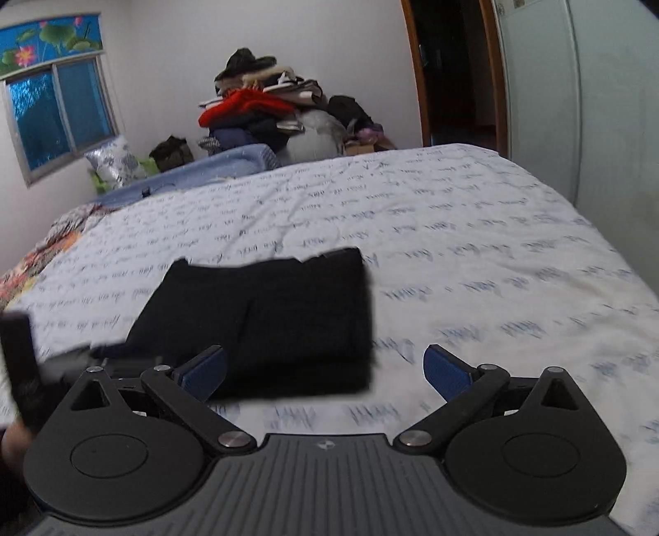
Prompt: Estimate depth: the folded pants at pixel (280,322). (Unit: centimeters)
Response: 27 cm

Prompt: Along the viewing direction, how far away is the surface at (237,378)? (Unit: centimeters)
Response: 23 cm

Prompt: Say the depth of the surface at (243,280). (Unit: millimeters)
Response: 339 mm

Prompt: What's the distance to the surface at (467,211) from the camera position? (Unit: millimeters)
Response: 379 mm

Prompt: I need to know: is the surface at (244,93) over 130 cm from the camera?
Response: Yes

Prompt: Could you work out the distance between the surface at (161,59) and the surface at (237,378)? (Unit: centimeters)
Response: 341 cm

